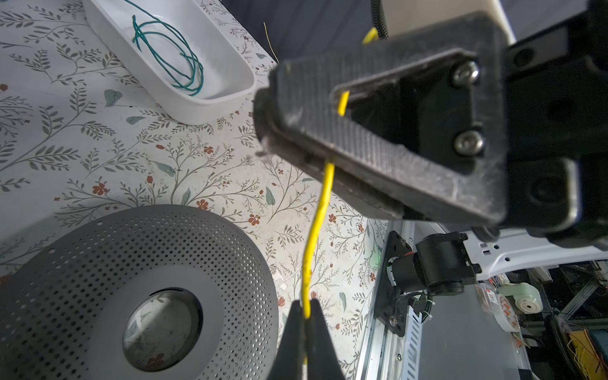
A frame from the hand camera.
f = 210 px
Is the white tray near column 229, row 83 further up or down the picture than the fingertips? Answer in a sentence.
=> The white tray near column 229, row 83 is further up in the picture.
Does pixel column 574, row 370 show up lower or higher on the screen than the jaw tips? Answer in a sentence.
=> Pixel column 574, row 370 is lower in the image.
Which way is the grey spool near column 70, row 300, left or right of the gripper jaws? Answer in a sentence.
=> In this image, the grey spool near column 70, row 300 sits on the gripper's left.
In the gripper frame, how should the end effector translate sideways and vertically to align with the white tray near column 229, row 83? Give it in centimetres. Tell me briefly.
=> It's 14.0 cm to the left and 7.5 cm up.
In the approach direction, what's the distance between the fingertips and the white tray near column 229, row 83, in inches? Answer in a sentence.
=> To be level with the white tray near column 229, row 83, the gripper must still advance 15.5 in.
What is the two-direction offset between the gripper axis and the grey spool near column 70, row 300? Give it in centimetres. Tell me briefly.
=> Shift 16.2 cm to the left and 4.3 cm down.
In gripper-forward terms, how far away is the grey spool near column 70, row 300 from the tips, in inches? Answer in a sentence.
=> The approach-axis offset between the TCP and the grey spool near column 70, row 300 is 1.6 in.
